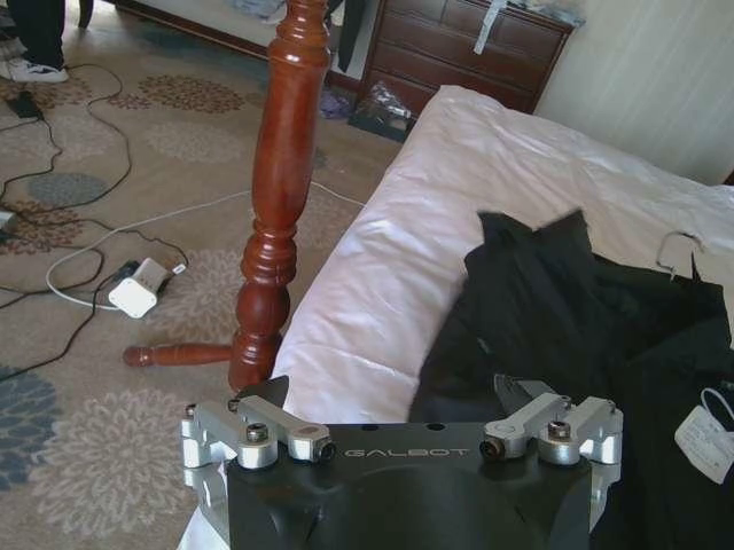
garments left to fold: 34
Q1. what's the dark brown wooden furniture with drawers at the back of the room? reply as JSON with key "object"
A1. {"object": "dresser"}

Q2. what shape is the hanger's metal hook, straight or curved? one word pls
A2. Curved

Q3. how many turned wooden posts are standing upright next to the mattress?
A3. There is one upright wooden post.

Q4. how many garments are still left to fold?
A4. 34 garments

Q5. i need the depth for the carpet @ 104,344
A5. 1.16 meters

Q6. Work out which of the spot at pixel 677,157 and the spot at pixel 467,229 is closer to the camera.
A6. The spot at pixel 467,229

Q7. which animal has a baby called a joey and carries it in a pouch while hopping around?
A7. A kangaroo carries its joey in a pouch.

